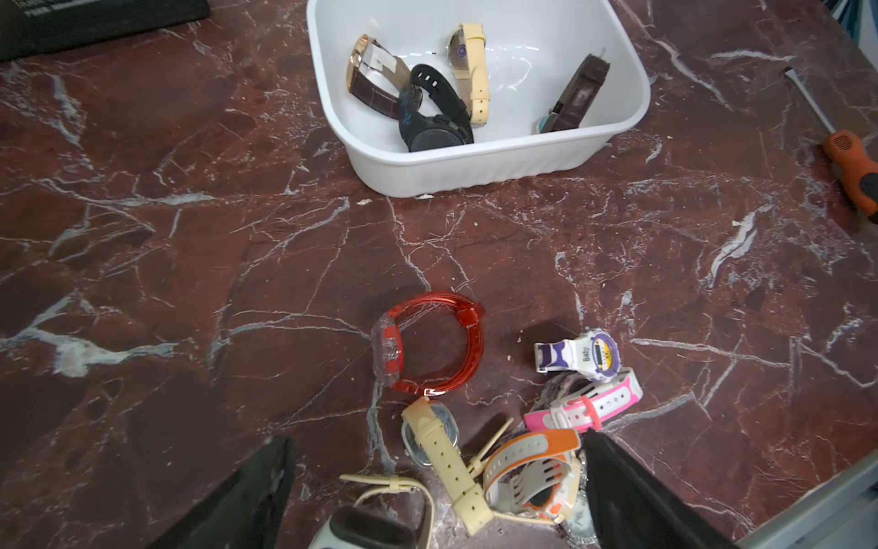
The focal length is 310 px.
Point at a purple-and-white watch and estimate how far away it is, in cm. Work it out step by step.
Location: (589, 353)
Edge pixels: (535, 360), (619, 355)
Span in pixels = √((619 − 535)² + (360 − 355)²) = 84 px
Physical span ≈ 5.7 cm
Depth = focal length × physical span / span in pixels = 310 × 5.7 / 84 = 21.0 cm
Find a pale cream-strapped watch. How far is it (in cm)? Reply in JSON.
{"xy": [437, 437], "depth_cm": 17.7}
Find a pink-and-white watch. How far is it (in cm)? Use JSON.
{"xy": [589, 403], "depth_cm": 18.9}
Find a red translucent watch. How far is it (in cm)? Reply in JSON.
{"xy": [432, 347], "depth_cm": 22.3}
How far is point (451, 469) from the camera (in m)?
0.165
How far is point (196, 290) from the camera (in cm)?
21.2
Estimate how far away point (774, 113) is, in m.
0.350
